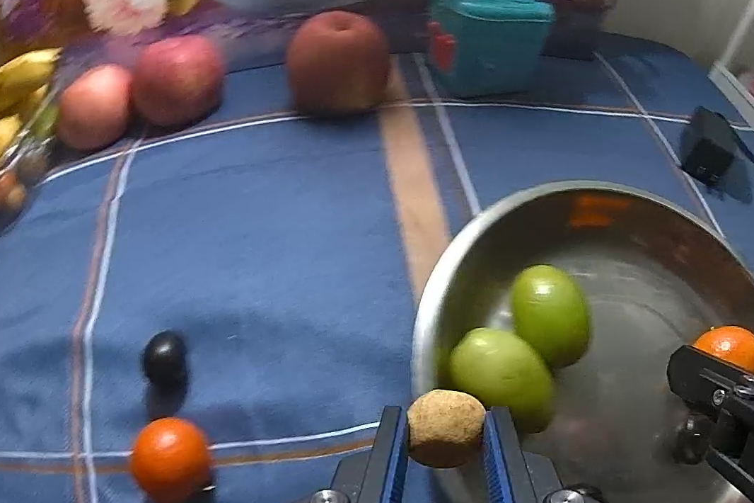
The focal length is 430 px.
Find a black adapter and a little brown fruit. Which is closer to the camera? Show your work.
Black adapter: at (708, 153), depth ≈ 28.2 cm
Little brown fruit: at (444, 427), depth ≈ 11.3 cm
Comparison: 11.3 < 28.2
Closer: little brown fruit
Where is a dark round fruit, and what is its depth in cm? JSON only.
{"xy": [164, 358], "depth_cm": 16.8}
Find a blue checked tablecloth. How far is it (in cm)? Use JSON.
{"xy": [264, 245], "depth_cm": 22.2}
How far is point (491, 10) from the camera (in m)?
0.243
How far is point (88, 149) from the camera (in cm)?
24.1
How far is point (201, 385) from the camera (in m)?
0.184
